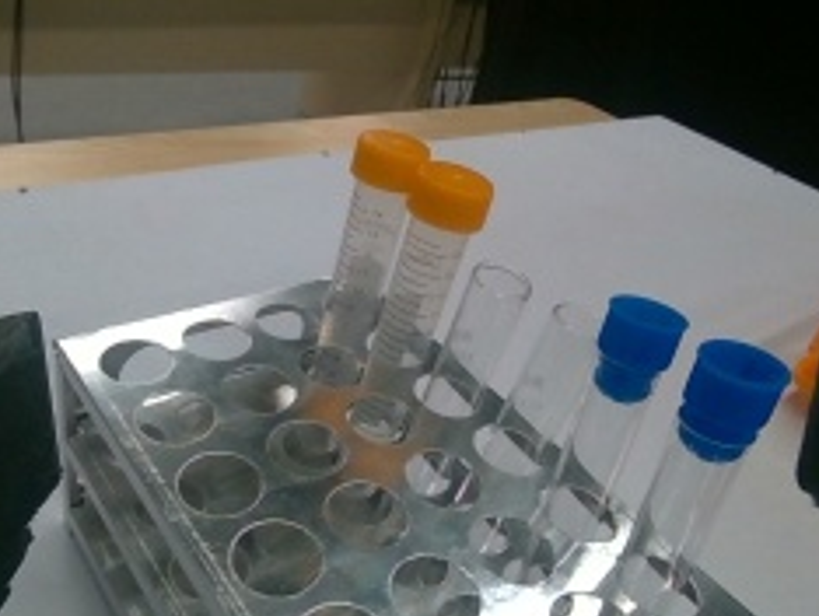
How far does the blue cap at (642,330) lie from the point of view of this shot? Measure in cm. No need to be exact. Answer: 15
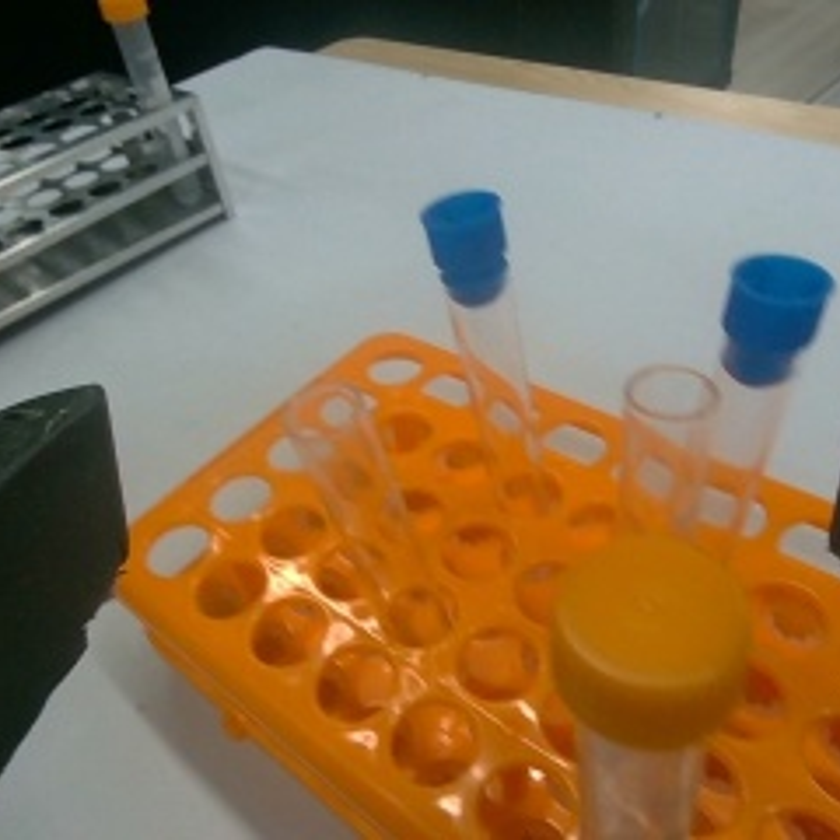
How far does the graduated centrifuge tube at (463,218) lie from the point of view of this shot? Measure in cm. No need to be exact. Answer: 15
